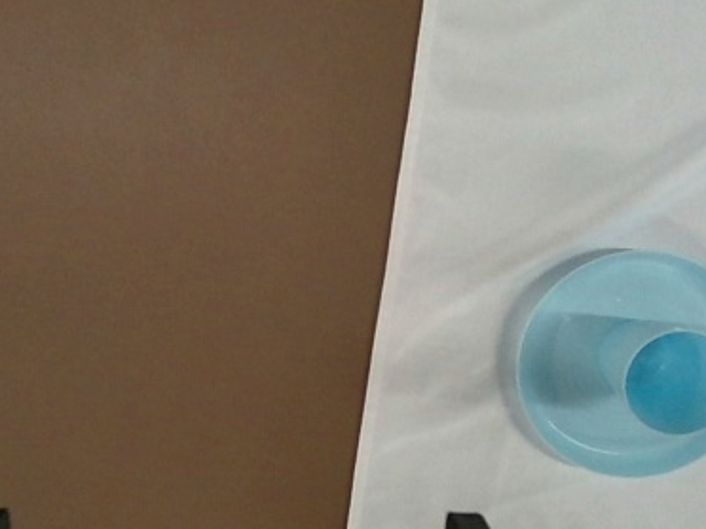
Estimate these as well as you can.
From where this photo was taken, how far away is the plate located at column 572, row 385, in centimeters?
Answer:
Estimated at 61.5 centimeters.
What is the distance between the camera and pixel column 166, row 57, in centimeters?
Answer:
It's roughly 58.1 centimeters from the lens.
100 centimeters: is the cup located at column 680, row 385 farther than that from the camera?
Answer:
no
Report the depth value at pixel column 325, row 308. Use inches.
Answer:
Looks like 24.0 inches.
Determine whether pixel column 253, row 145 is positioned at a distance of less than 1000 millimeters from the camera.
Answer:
yes
